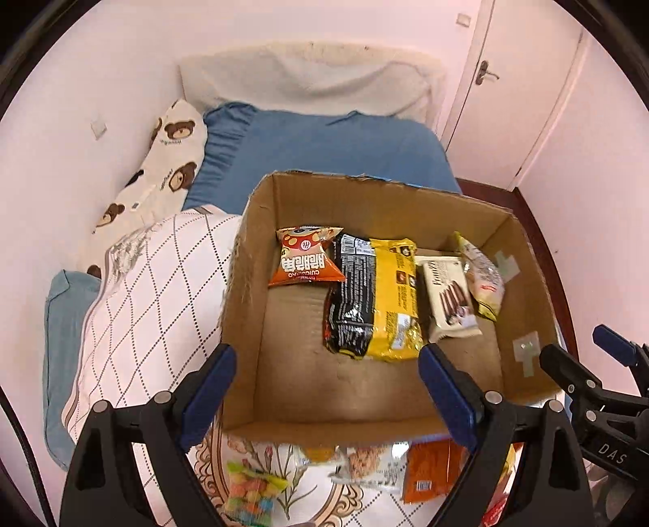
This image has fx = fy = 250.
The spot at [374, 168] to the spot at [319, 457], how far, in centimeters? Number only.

99.5

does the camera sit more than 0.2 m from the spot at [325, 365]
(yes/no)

Yes

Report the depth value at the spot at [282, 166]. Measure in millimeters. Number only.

947

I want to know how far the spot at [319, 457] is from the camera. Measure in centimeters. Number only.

21.3

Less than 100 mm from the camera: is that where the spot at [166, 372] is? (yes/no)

No

